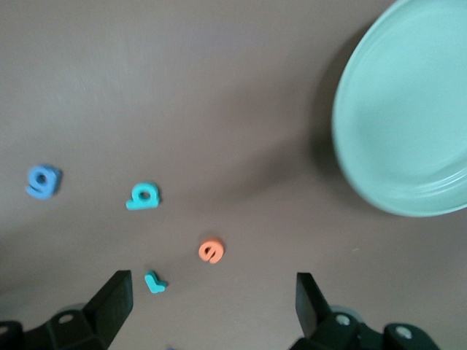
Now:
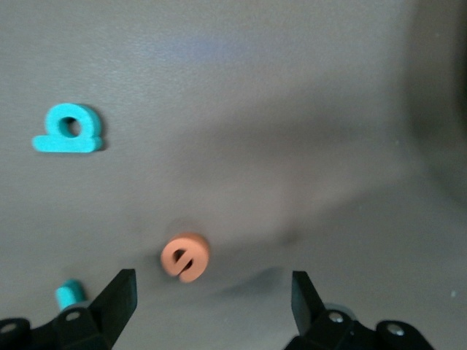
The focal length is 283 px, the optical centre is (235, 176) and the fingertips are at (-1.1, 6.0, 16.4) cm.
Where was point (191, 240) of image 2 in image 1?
[213, 242]
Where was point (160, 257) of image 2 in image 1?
[197, 253]
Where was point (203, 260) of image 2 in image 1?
[221, 251]
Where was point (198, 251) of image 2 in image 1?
[217, 247]
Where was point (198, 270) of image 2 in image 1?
[219, 256]
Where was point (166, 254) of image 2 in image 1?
[200, 250]
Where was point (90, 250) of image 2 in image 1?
[158, 254]
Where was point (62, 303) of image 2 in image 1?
[149, 283]
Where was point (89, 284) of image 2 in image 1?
[160, 271]
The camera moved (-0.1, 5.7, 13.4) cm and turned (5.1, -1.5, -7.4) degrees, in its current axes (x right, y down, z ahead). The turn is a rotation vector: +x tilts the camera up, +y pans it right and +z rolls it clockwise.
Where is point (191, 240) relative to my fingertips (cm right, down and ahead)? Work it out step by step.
In image 1: (213, 242)
Lens distortion: small
Corrected for the turn = (213, 242) rotated by (-5.1, 1.5, 7.4) degrees = (210, 266)
Parallax in y = 266 - 240 = 26 px
Pixels from centre = 266 - 176 = 90 px
Depth = (focal length · move down - pixels from centre · move ahead) / parallax = (283 · 5.7 - 90 · 13.4) / 26 = (1613.1 - 1206) / 26 = 407.1 / 26 = 15.7 cm
Right of the camera = (x - centre x) · depth / focal length = (191 - 235) · 15.7 / 283 = -2.4 cm
Down from the camera = (y - centre y) · depth / focal length = (240 - 176) · 15.7 / 283 = 3.6 cm
Offset = (right, down, depth) - fingertips = (-2.4, 3.6, 15.7) - (-1.1, 6.0, 16.4) = (-1.3, -2.4, -0.7) cm
If I closed now, would that point be between the fingertips? no
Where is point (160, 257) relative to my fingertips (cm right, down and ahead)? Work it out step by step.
In image 1: (197, 253)
Lens distortion: small
Corrected for the turn = (197, 253) rotated by (-5.1, 1.5, 7.4) degrees = (192, 275)
Parallax in x = 192 - 160 = 32 px
Pixels from centre = 192 - 235 = -43 px
Depth = (focal length · move right - pixels from centre · move ahead) / parallax = (283 · (-0.1) - (-43) · 13.4) / 32 = (-28.3 - (-576.2)) / 32 = 547.9 / 32 = 17.1 cm
Right of the camera = (x - centre x) · depth / focal length = (160 - 235) · 17.1 / 283 = -4.5 cm
Down from the camera = (y - centre y) · depth / focal length = (257 - 176) · 17.1 / 283 = 4.9 cm
Offset = (right, down, depth) - fingertips = (-4.5, 4.9, 17.1) - (-1.1, 6.0, 16.4) = (-3.4, -1.1, 0.7) cm
If I closed now, would that point be between the fingertips? maybe
